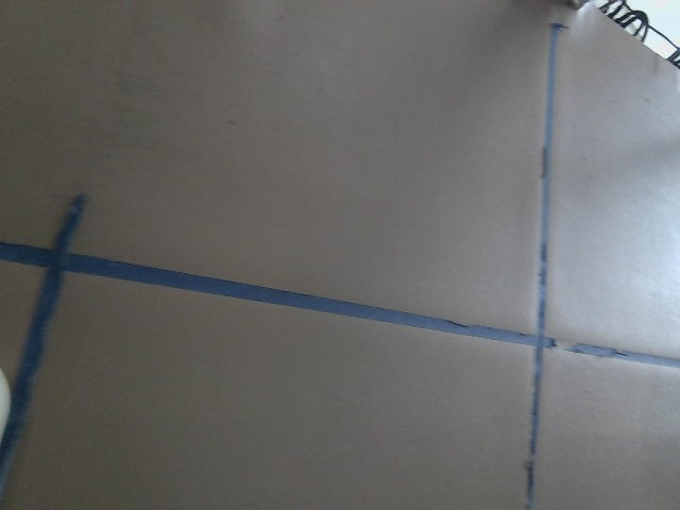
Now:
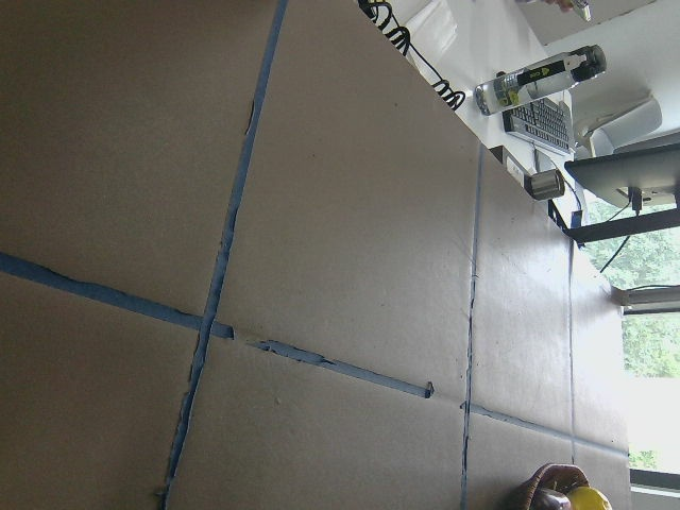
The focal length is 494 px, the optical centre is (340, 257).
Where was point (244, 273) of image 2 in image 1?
[556, 294]
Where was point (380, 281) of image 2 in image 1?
[651, 273]
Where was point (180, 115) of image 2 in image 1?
[501, 179]
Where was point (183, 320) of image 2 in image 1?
[524, 340]
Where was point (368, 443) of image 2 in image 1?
[654, 416]
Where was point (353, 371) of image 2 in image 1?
[638, 357]
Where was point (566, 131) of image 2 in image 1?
out of view
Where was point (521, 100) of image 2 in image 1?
out of view
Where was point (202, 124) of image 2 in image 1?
[515, 181]
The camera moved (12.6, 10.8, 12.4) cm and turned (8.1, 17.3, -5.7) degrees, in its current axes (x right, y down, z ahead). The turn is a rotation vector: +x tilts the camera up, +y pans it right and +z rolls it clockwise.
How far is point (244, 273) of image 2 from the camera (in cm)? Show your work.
Match in image 1: (556, 294)
Lens distortion: small
Corrected for the turn = (556, 294) rotated by (-8.1, -17.3, 5.7) degrees = (390, 373)
Disparity in x = 390 − 244 = 146 px
Pixels from centre = 390 − 340 = 50 px
Depth = (focal length × move right − pixels from centre × move ahead) ÷ disparity = (494 × 12.6 − 50 × 12.4) ÷ 146 = (6224.4 − 620) ÷ 146 = 5604.4 ÷ 146 = 38.4 cm
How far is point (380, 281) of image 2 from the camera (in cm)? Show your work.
Match in image 1: (651, 273)
Lens distortion: small
Corrected for the turn = (651, 273) rotated by (-8.1, -17.3, 5.7) degrees = (469, 358)
Disparity in x = 469 − 380 = 89 px
Pixels from centre = 469 − 340 = 129 px
Depth = (focal length × move right − pixels from centre × move ahead) ÷ disparity = (494 × 12.6 − 129 × 12.4) ÷ 89 = (6224.4 − 1599.6) ÷ 89 = 4624.8 ÷ 89 = 52.0 cm
